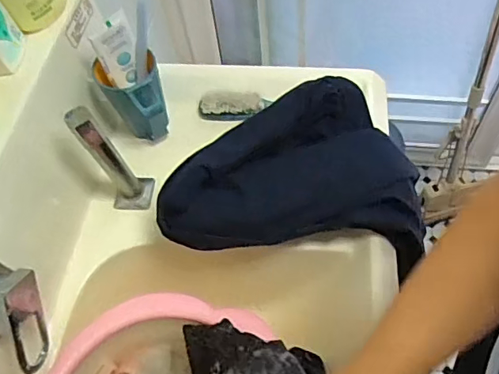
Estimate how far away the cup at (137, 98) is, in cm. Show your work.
Opposite edges: (148, 49), (167, 136)
Actual size ≈ 11.0 cm
Apparent size = √((167 − 148)² + (136 − 49)²) = 89 px
Focal length ≈ 490 px
Distance = focal length × actual size / apparent size = 490 × 11.0 / 89 = 60.6 cm
